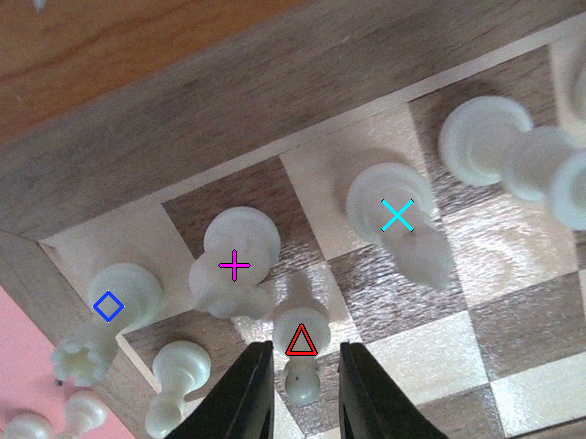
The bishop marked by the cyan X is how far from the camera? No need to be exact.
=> about 7 cm
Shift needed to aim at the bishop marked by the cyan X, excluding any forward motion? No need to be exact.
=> right: 2 cm, up: 4 cm
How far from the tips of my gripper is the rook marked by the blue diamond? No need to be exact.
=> about 5 cm
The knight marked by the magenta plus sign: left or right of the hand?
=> left
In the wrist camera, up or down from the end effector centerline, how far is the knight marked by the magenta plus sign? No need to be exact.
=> up: 3 cm
